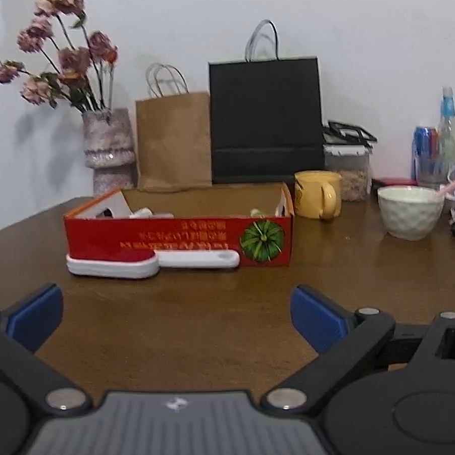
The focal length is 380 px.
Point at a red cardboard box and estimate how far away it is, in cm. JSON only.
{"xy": [212, 219], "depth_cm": 49.4}
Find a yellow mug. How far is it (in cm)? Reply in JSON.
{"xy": [318, 196], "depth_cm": 67.5}
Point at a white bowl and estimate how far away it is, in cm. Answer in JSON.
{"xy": [411, 210], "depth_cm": 50.0}
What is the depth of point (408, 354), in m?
0.075
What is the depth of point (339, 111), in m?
0.852
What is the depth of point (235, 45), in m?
0.889
